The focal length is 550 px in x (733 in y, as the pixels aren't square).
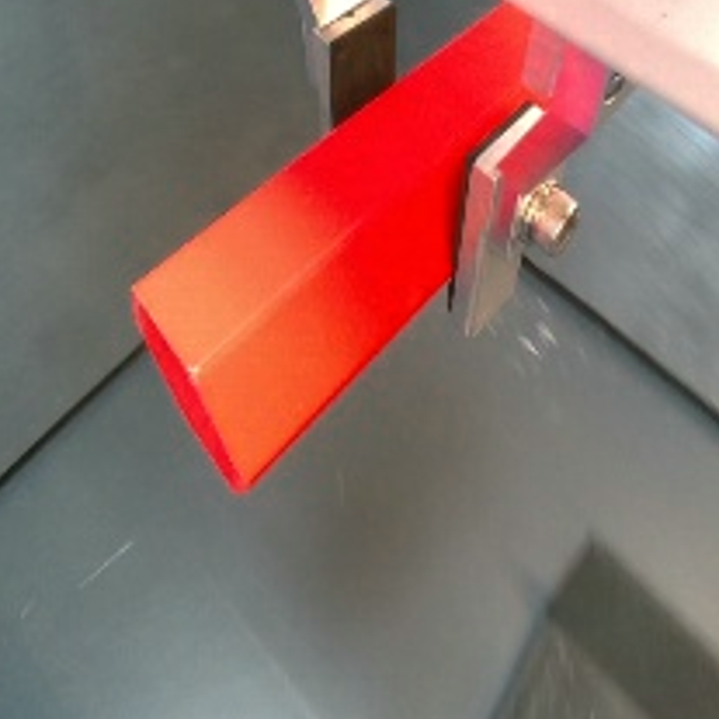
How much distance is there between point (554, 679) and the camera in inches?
10.22

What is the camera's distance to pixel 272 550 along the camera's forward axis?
28.9 centimetres

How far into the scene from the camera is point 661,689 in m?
0.25

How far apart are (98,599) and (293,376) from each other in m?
0.21

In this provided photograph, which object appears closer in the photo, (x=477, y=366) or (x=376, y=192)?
(x=376, y=192)

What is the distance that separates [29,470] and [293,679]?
0.555ft

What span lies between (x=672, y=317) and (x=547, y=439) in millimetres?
100

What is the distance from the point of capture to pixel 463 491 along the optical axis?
0.30m

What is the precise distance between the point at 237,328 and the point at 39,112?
9.92 inches

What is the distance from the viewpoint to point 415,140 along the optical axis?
133 millimetres

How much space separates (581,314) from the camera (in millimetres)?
359

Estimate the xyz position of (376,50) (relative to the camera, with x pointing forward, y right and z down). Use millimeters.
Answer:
(145, 5, -63)

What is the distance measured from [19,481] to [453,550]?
9.32 inches

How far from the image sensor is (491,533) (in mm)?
296

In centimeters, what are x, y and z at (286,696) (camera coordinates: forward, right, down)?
(26.0, -3.4, 12.0)

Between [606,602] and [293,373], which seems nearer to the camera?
[293,373]

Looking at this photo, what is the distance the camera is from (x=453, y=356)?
34.2cm

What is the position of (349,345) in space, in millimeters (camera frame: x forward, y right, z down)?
(128, -2, -2)

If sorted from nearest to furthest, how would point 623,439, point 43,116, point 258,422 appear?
point 258,422 < point 43,116 < point 623,439

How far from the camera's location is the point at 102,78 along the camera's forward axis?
0.30m

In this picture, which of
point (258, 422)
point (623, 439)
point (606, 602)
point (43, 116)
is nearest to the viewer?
point (258, 422)

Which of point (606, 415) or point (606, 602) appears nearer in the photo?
point (606, 602)

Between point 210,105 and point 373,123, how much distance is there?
0.782 ft
